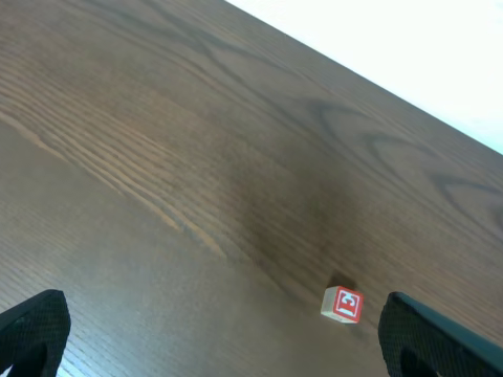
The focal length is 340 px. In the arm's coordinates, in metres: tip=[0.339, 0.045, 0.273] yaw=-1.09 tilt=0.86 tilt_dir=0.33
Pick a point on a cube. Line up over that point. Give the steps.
Cube: at (343, 300)
Where the gripper would land: (172, 323)
Offset right in the image ≈ 0.174 m
Offset up in the image ≈ 0.025 m
Image right, in the arm's axes = (cos(yaw), sin(yaw)) = (cos(-1.09), sin(-1.09)) = (0.462, -0.887)
Image up, in the arm's axes = (-sin(yaw), cos(yaw)) = (0.887, 0.462)
Move = offset right × image right + offset up × image up = 0.174 × (0.462, -0.887) + 0.025 × (0.887, 0.462) = (0.103, -0.143) m
Target = tip + move = (0.339, 0.045) + (0.103, -0.143) = (0.442, -0.098) m
Distance to move = √(0.103² + (-0.143)²) = 0.176 m
Already lined up (within 0.02 m)? 0.176 ≥ 0.02, so no
